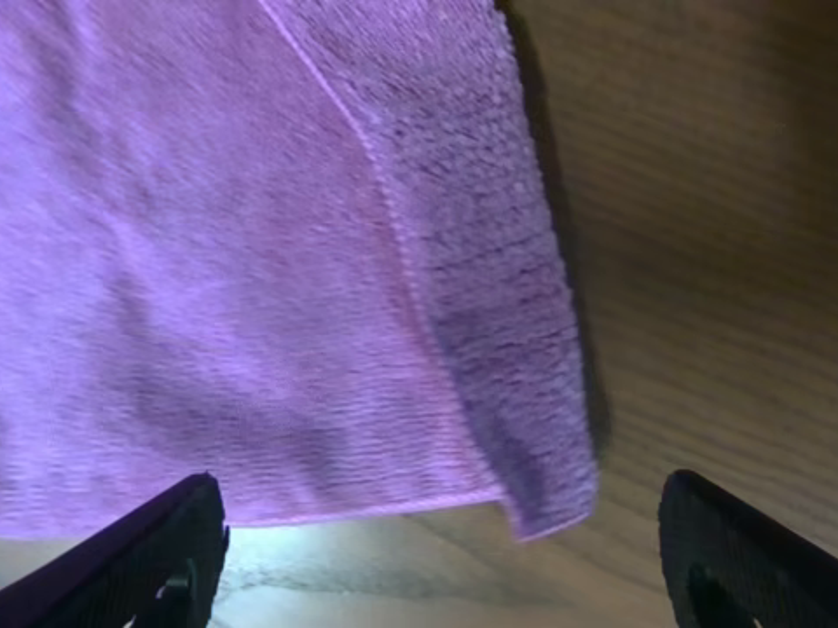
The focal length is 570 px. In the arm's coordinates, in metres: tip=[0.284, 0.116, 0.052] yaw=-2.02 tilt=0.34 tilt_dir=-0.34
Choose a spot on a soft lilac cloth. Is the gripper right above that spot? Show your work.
Soft lilac cloth: at (222, 281)
Where the gripper would land: (442, 414)
Gap right in the picture ~ -0.062 m
Gap up in the picture ~ 0.037 m
Picture right, in the arm's axes = (cos(yaw), sin(yaw)) = (cos(-2.02), sin(-2.02)) = (-0.434, -0.901)
Picture up, in the arm's axes = (-sin(yaw), cos(yaw)) = (0.901, -0.434)
Move = gap right * picture right + gap up * picture up = -0.062 * (-0.434, -0.901) + 0.037 * (0.901, -0.434) = (0.060, 0.040) m
Target = tip + move = (0.284, 0.116) + (0.060, 0.040) = (0.344, 0.156) m
Length of the move = sqrt(0.060**2 + 0.040**2) = 0.072 m
Lined up (within 0.02 m)? 0.072 >= 0.02, so no
